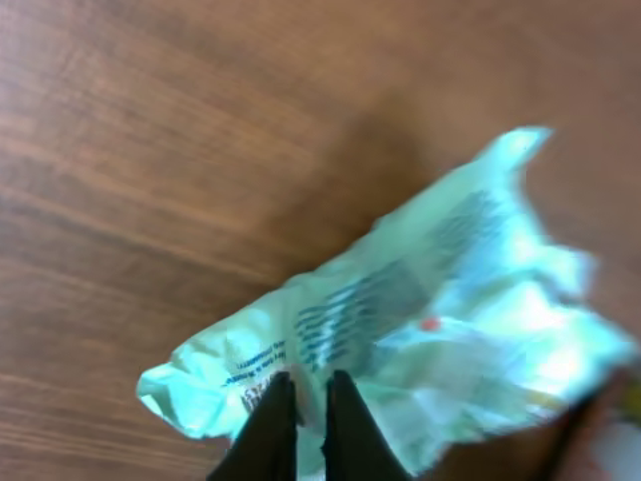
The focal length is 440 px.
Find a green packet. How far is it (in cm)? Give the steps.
Location: (444, 311)
Edges: (339, 257), (459, 442)
Span in the image = √((459 - 339)² + (442 - 257)²) = 221 px
Physical span ≈ 5.6 cm
Depth = focal length · physical span / span in the image = 440 · 5.6 / 221 = 11.1 cm
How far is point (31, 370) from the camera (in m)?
0.116
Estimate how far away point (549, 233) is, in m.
0.161
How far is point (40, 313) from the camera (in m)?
0.115
